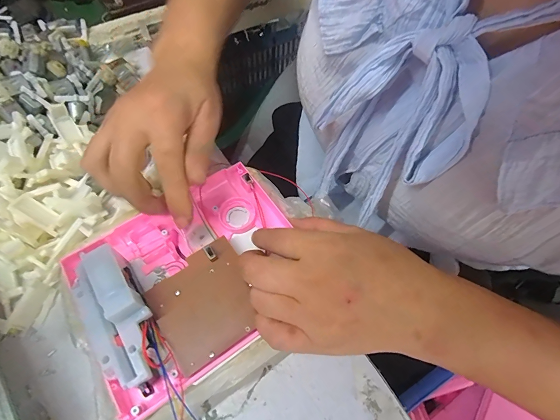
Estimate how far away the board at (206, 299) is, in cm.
23.1
